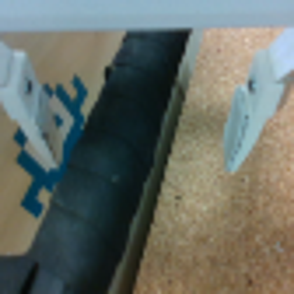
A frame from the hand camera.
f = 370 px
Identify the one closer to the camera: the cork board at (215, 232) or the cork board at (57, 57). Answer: the cork board at (57, 57)
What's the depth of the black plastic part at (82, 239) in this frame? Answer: 116 mm
